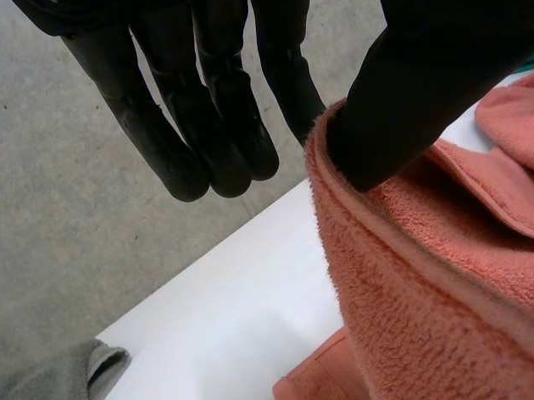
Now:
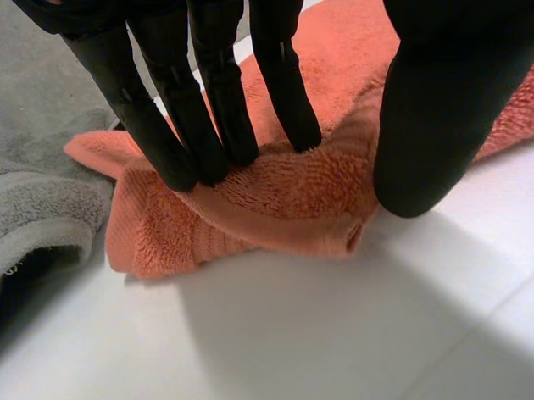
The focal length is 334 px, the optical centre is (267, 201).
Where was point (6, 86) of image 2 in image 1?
[7, 311]
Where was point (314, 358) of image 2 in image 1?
out of view
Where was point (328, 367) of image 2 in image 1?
out of view
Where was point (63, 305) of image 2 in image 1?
out of view
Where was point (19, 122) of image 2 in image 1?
[12, 341]
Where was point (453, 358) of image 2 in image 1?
out of view
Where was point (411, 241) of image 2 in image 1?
out of view
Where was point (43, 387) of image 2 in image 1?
out of view
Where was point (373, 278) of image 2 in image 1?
out of view
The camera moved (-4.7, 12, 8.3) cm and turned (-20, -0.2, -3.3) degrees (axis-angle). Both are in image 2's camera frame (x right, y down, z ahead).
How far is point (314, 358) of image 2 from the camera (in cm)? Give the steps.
In image 1: out of view, so can't triangulate
Estimated depth ≈ 10.1 cm
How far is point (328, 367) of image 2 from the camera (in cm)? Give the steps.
In image 1: out of view, so can't triangulate
Estimated depth ≈ 9.7 cm
